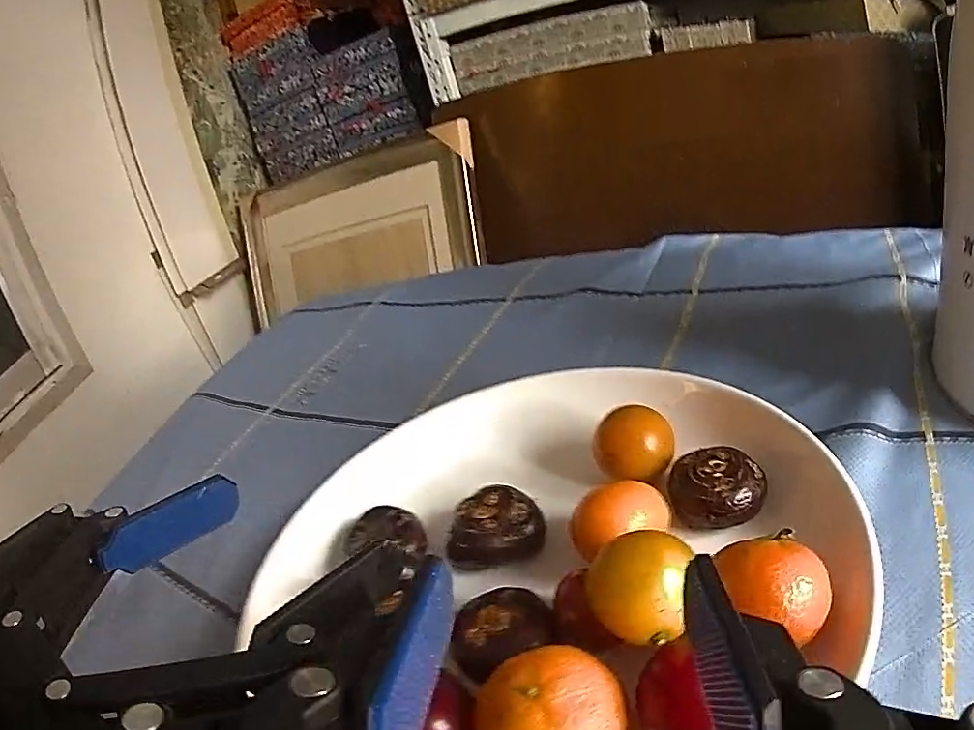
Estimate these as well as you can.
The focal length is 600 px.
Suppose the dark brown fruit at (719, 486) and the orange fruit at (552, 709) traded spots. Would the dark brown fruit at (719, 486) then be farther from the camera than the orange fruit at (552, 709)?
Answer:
No
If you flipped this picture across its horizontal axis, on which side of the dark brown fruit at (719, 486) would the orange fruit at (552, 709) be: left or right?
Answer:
Left
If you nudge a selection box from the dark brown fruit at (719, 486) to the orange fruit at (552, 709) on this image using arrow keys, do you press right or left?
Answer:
Left
